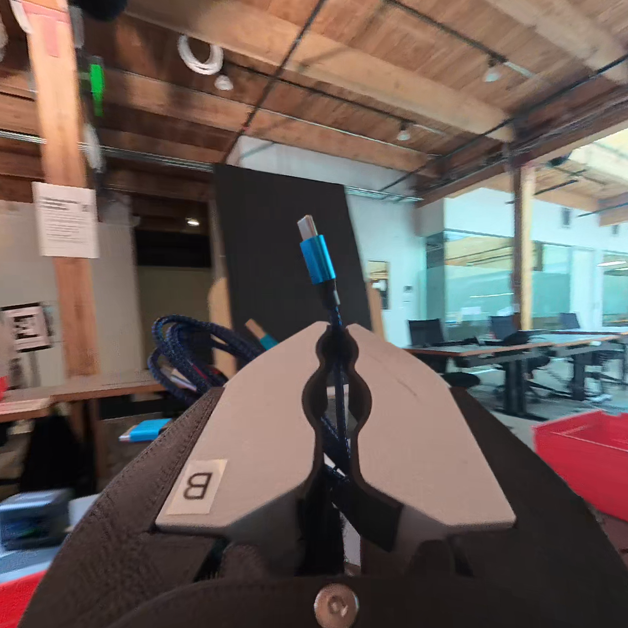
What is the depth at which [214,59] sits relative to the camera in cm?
315.7

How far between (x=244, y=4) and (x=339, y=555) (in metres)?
3.941

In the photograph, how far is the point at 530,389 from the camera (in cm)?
401.6

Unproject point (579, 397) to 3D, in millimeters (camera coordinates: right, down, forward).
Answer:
(2995, 963, 3837)

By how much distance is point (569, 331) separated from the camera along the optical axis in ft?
13.747

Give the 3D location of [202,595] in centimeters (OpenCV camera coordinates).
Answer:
(-1.5, 4.0, 4.8)

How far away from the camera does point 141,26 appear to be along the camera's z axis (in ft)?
11.250

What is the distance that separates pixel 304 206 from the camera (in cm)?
78.3

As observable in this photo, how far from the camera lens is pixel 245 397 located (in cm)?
9.9

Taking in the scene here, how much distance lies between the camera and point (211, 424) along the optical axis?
90 millimetres

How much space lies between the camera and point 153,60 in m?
3.791

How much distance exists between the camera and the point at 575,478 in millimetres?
485

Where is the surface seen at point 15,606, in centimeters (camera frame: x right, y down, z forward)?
(-20.8, 20.6, 25.0)
